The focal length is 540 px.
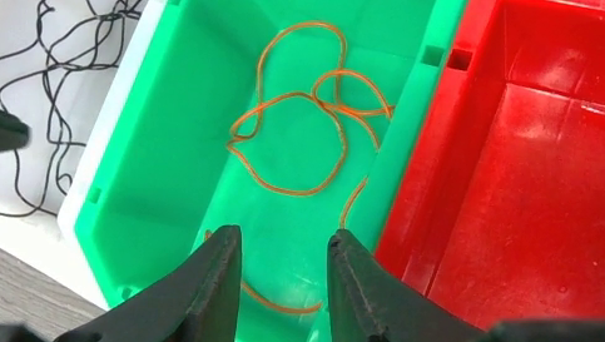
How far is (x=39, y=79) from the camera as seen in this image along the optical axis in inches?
11.82

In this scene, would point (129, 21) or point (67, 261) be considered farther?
point (129, 21)

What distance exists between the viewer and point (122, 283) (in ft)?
0.787

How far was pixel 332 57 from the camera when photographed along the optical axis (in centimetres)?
28.0

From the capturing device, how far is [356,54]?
276 mm

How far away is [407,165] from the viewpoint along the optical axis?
0.593ft

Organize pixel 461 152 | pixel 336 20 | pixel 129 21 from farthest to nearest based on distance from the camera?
pixel 129 21
pixel 336 20
pixel 461 152

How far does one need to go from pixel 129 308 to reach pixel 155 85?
0.486 feet

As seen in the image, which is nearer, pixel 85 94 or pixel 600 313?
pixel 600 313

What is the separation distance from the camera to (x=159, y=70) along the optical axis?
0.727ft

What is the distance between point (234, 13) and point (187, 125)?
2.27 inches

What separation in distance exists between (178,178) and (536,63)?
163mm

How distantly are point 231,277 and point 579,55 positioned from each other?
159 millimetres

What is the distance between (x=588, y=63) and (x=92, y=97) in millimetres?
269

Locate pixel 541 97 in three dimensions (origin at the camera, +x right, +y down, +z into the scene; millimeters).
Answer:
(105, -33, 240)

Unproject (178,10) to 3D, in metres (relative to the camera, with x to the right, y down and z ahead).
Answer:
(-0.052, -0.067, 0.224)

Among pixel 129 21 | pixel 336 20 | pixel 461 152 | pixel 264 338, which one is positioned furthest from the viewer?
pixel 129 21

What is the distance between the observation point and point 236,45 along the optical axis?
26.4 cm

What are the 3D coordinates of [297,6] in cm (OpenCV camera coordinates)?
(-0.3, -7.8, 25.8)

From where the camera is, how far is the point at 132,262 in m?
0.241

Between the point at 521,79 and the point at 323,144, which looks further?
the point at 323,144

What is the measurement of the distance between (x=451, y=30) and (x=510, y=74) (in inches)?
2.67

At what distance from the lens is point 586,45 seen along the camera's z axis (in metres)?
0.192
